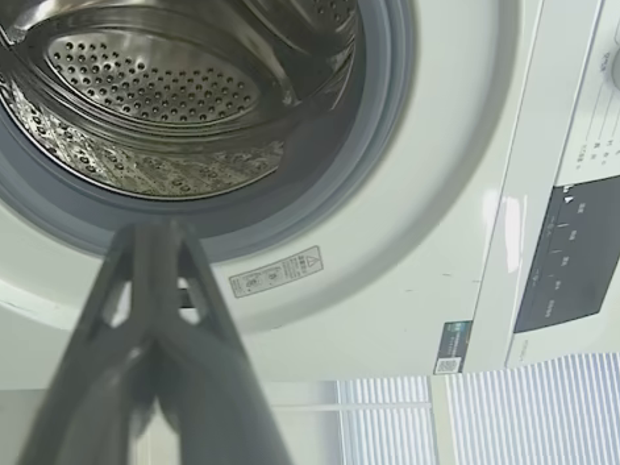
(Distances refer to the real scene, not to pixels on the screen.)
Give an estimate of the distance between pixel column 307, row 355 and pixel column 607, row 274. They're about 27.1 cm apart.
Depth-wise, pixel column 450, row 169 or pixel column 411, row 23: which comes first? It looks like pixel column 411, row 23 is nearer.
how far away is pixel column 607, row 274 from the camera in this shot Estimated at 62.4 cm.
Tell me the distance from the camera to pixel column 369, row 13. Looks like 44.5 cm.
Could you estimate how far pixel column 356, row 362 is from the camera? The camera is 62.0 cm from pixel column 356, row 362.
What's the depth of pixel column 307, row 355 in this frame? Close to 60.7 cm.
What depth does the camera see pixel column 12, row 353 at? It's roughly 57.0 cm from the lens.
